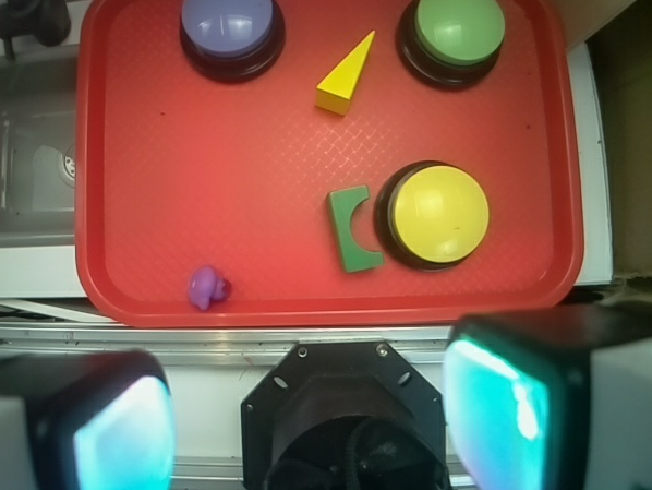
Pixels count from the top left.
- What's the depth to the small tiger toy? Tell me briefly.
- This image doesn't seem to have a small tiger toy in it.
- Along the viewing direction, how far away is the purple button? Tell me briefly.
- Seen from the camera, the purple button lies at a depth of 26.1 centimetres.
